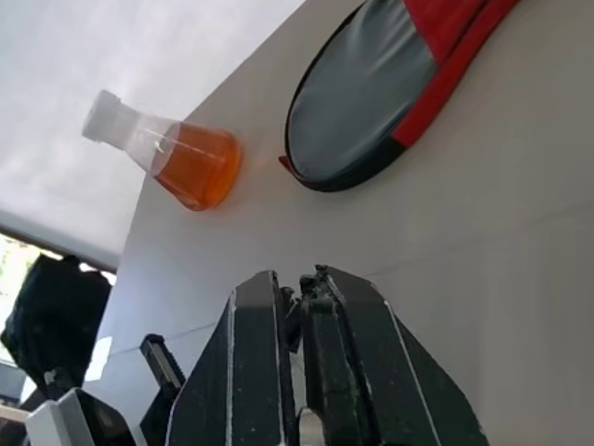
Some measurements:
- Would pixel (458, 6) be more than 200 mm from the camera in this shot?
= yes
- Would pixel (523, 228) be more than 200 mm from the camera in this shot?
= yes
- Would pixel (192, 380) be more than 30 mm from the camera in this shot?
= yes
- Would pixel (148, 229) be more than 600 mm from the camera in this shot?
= yes
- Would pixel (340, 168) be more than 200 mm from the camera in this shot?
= yes
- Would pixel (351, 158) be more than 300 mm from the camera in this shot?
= yes
